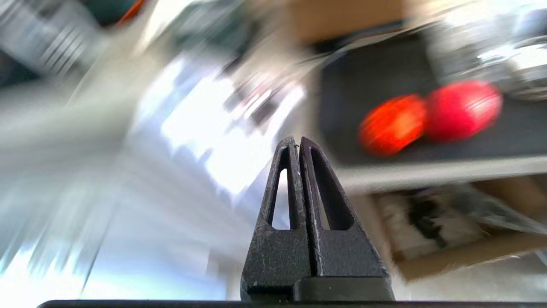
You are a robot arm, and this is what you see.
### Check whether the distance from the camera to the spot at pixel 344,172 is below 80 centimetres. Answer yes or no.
Yes.

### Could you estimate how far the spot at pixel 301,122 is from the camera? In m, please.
Around 0.60 metres.

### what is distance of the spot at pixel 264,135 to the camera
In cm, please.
Around 54 centimetres.

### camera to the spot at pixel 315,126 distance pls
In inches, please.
Around 23 inches.

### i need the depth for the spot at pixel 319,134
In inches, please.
Around 22 inches.

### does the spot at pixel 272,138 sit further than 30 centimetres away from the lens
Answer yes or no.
Yes.

